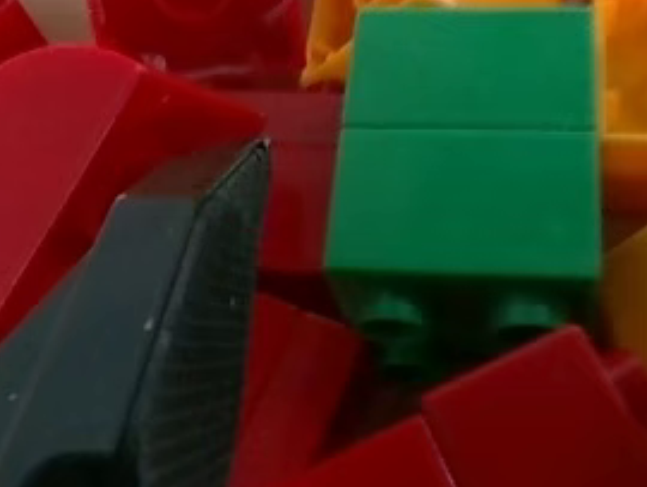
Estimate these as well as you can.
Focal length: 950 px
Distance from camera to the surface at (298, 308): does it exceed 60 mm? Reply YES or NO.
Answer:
YES.
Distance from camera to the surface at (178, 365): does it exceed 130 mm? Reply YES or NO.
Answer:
NO.
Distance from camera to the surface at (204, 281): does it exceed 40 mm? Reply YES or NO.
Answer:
YES.
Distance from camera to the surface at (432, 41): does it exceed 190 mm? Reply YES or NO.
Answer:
NO.
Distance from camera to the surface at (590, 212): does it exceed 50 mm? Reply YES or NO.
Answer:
YES.
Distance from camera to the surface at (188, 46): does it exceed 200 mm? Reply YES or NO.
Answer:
NO.
